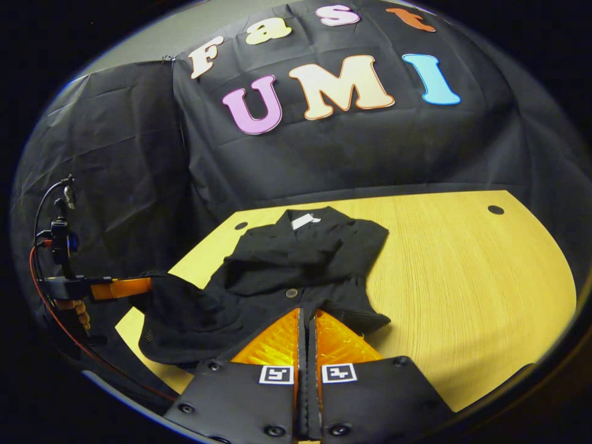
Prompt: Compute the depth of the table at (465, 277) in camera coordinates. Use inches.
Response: It's 9.4 inches away.

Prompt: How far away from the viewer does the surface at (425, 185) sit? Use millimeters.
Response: Maybe 722 millimeters.

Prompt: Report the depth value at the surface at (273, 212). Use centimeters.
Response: Close to 77.4 centimeters.

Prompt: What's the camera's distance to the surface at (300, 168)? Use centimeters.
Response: The surface at (300, 168) sits about 88.1 centimeters away.

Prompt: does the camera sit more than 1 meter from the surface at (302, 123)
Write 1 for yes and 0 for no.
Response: 0

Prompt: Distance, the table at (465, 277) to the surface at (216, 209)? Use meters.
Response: My estimate is 1.166 meters.

